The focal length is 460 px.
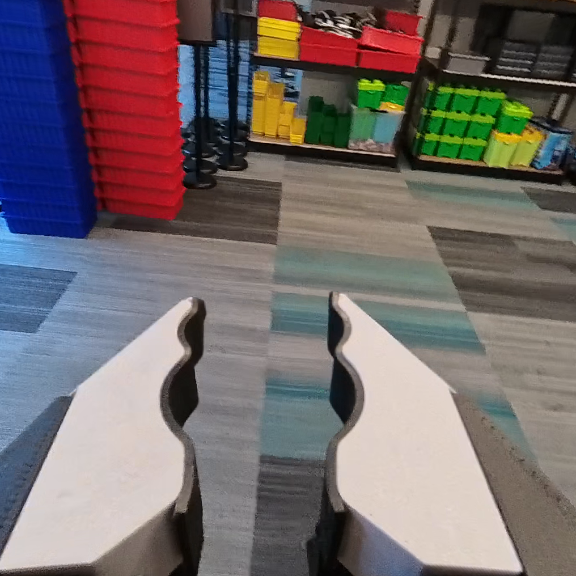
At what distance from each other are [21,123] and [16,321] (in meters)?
0.897

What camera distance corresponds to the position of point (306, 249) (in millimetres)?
2544

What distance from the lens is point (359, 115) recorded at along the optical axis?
362.2 cm

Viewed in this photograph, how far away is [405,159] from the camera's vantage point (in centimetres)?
402.2

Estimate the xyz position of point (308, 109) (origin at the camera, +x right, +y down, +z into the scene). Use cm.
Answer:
(14.2, -131.5, 371.0)

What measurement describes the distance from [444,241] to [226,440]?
193.7 centimetres

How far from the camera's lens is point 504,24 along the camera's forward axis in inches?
133.76

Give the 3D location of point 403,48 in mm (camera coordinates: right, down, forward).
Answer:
(772, -1571, 3358)

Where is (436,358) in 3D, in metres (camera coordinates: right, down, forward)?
(0.606, 0.312, 1.884)

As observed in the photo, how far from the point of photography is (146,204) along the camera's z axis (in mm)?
2602

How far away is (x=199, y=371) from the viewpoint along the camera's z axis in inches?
65.41

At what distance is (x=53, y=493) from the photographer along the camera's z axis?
68 mm

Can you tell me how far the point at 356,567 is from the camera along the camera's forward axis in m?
0.068

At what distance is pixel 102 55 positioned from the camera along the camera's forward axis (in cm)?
222.4
